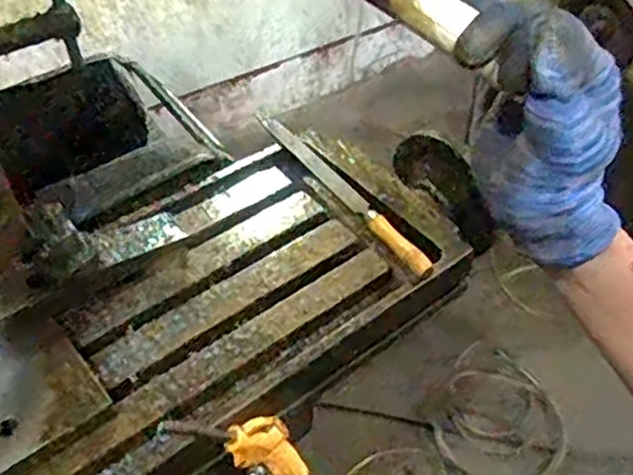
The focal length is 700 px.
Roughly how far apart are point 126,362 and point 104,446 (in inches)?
2.64

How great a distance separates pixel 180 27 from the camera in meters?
1.840

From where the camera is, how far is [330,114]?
225.4cm

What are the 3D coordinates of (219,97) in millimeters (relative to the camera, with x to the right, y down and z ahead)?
(-290, -417, 2088)

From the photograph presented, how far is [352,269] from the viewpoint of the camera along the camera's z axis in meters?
0.618

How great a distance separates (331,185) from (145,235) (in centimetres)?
19.9

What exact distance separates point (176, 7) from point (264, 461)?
1483 millimetres

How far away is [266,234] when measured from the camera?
65.2 cm

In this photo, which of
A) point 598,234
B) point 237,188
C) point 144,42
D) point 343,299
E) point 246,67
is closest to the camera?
point 598,234

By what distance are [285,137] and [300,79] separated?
4.756 ft

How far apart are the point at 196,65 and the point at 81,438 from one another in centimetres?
159.2

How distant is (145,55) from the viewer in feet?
6.056

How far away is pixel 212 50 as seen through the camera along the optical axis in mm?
1940

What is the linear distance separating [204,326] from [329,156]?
23.9 cm

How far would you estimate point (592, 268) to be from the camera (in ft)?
1.128

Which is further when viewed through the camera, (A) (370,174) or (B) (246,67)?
(B) (246,67)

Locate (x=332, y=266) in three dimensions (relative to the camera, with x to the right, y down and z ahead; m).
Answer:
(0.015, 0.026, 0.635)

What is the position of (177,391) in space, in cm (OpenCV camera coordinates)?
(-10.4, 11.5, 54.1)

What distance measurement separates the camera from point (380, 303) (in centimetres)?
59.9

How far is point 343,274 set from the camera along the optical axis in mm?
616

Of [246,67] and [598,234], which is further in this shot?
[246,67]

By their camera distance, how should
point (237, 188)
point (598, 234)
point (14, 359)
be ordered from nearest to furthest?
1. point (598, 234)
2. point (14, 359)
3. point (237, 188)

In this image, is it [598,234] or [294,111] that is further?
[294,111]
